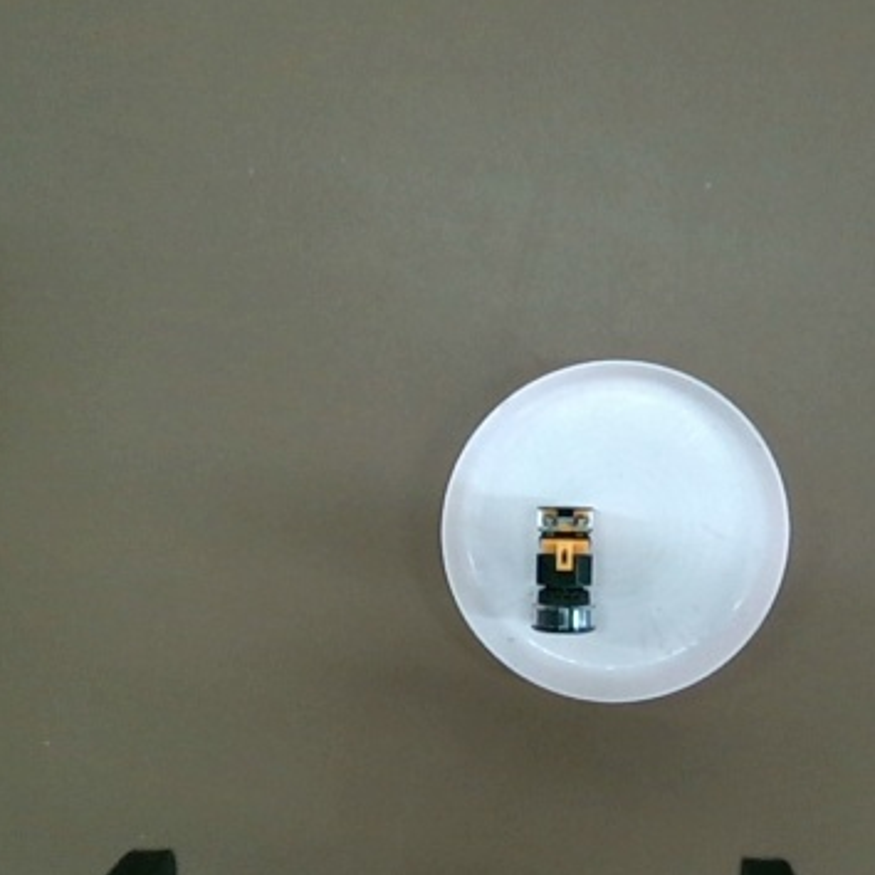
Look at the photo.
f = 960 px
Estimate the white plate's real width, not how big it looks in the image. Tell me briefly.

The physical width of the white plate comes out to 18.6 cm.

